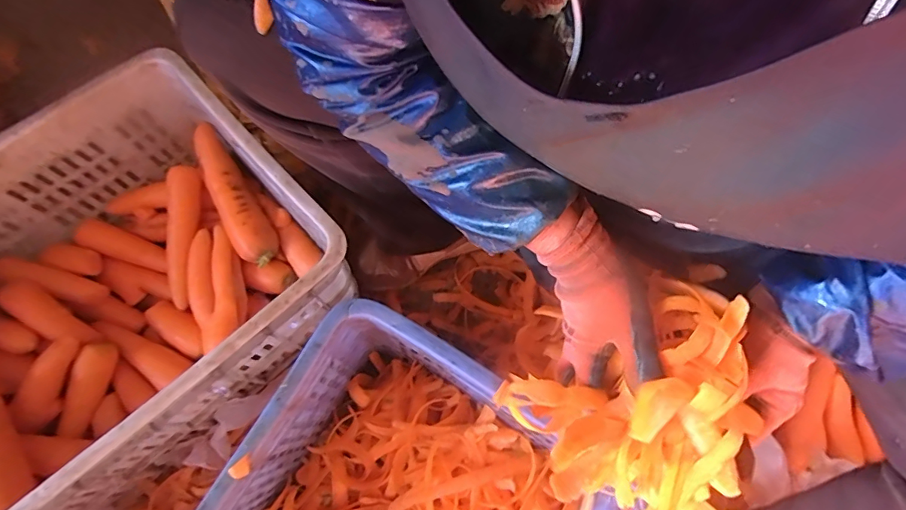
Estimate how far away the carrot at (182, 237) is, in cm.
64.6
